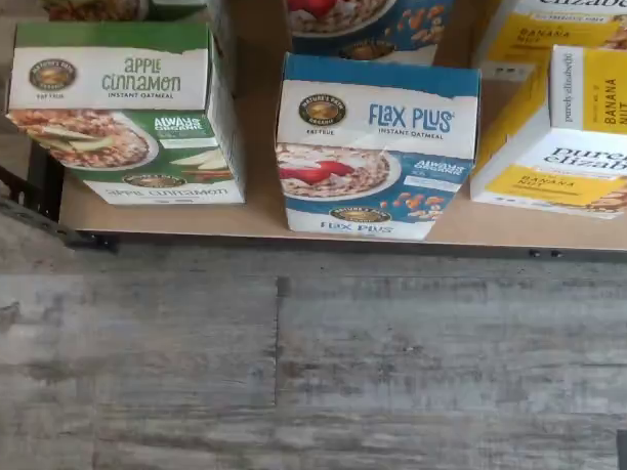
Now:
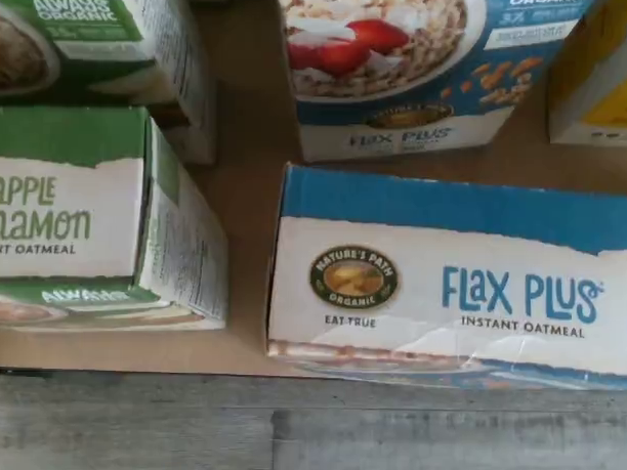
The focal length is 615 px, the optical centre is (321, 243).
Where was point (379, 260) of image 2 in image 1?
[336, 101]
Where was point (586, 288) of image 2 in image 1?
[445, 115]
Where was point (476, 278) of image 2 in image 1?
[387, 109]
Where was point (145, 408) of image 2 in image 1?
[185, 276]
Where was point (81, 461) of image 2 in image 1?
[138, 313]
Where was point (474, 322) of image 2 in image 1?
[385, 131]
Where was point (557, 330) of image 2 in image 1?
[428, 135]
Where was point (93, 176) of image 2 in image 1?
[181, 58]
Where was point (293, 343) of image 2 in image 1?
[289, 143]
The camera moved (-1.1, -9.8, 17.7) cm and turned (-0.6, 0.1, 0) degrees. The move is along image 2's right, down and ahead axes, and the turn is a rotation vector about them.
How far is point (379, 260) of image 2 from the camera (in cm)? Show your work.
Same point in image 1: (336, 101)
Lens distortion: small
Without the rotation = (336, 101) rotated by (0.6, -0.1, 0) degrees = (335, 94)
Disparity in y = 94 − 260 = -166 px
Pixels from centre = 94 − 243 = -149 px
Depth = (focal length × move down − pixels from centre × move ahead) ÷ disparity = (615 × (-9.8) − (-149) × 17.7) ÷ (-166) = (-6027 − (-2637.3)) ÷ (-166) = -3389.7 ÷ (-166) = 20.4 cm
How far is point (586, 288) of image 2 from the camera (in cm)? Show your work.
Same point in image 1: (445, 115)
Lens distortion: small
Without the rotation = (445, 115) rotated by (0.6, -0.1, 0) degrees = (444, 108)
Disparity in y = 108 − 288 = -180 px
Pixels from centre = 108 − 243 = -135 px
Depth = (focal length × move down − pixels from centre × move ahead) ÷ disparity = (615 × (-9.8) − (-135) × 17.7) ÷ (-180) = (-6027 − (-2389.5)) ÷ (-180) = -3637.5 ÷ (-180) = 20.2 cm
